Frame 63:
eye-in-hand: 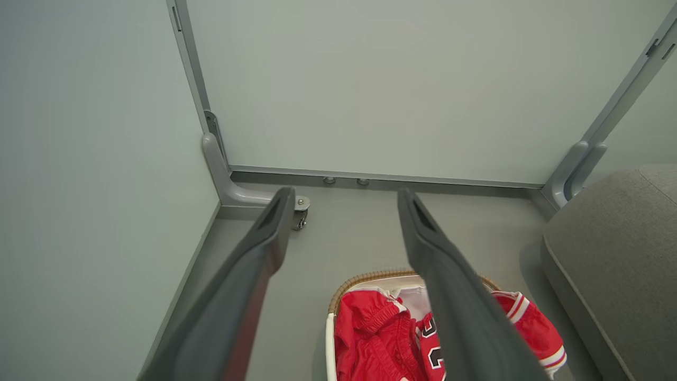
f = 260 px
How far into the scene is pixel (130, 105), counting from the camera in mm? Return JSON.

{"value_mm": 303}

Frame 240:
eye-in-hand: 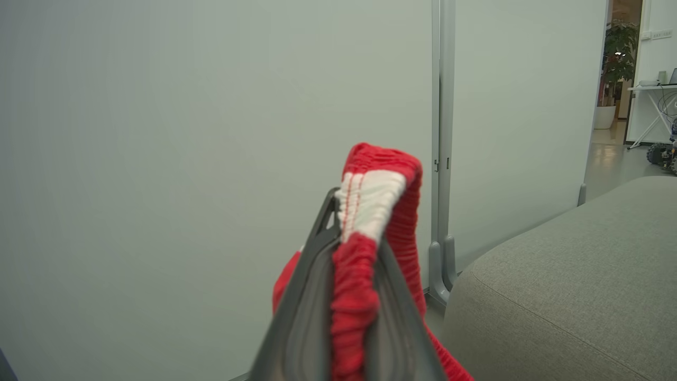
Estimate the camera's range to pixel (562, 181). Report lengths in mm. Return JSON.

{"value_mm": 1111}

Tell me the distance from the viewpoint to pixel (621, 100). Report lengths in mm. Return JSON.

{"value_mm": 3206}

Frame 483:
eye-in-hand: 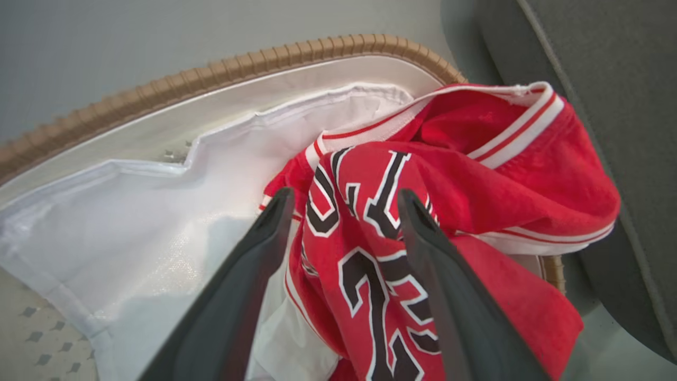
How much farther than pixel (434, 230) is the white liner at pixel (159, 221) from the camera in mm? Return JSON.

{"value_mm": 79}

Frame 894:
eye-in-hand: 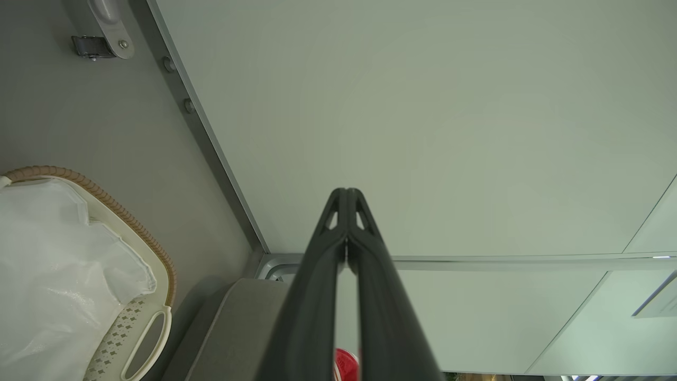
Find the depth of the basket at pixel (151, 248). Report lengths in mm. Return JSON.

{"value_mm": 387}

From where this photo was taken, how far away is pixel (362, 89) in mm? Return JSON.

{"value_mm": 536}

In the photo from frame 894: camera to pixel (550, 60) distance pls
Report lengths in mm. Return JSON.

{"value_mm": 442}

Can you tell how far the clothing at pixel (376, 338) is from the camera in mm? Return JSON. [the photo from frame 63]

{"value_mm": 369}

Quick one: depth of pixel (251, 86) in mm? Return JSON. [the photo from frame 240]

{"value_mm": 467}

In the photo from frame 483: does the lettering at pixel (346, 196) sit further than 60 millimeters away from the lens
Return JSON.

{"value": true}

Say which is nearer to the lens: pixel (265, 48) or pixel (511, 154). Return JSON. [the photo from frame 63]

{"value": "pixel (265, 48)"}

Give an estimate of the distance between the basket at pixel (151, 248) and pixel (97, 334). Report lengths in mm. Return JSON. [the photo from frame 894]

{"value_mm": 168}

